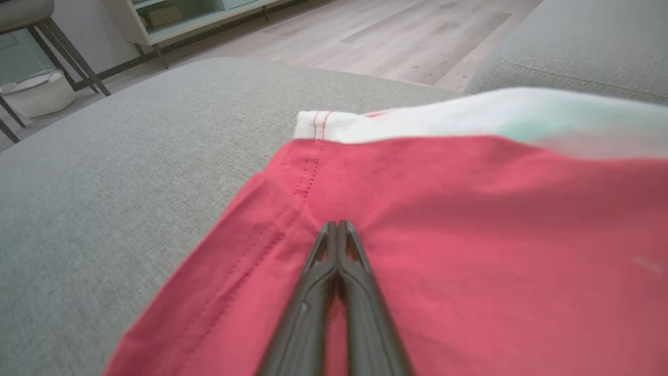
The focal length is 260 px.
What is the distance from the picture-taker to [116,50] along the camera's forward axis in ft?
5.41

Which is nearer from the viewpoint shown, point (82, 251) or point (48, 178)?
point (82, 251)

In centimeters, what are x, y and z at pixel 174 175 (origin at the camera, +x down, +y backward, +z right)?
(-2.3, -17.7, -11.2)

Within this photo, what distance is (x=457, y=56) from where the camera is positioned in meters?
1.19

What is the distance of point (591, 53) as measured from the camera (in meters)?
0.31

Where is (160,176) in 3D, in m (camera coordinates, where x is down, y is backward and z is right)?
(-0.023, -0.179, -0.122)

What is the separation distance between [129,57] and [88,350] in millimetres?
2353

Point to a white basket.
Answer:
(36,93)

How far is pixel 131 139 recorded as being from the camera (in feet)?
0.76

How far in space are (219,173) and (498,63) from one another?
42.6 cm

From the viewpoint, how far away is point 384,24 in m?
1.69

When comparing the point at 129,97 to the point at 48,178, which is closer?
the point at 48,178

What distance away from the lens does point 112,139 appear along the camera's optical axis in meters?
0.24

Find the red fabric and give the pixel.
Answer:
(470, 208)

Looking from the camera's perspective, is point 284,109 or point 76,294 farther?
point 284,109

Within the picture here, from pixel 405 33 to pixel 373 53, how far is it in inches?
13.69

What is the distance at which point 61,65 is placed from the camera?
57.83 inches

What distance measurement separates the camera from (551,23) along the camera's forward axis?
385 millimetres

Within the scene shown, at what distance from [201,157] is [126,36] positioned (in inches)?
84.70
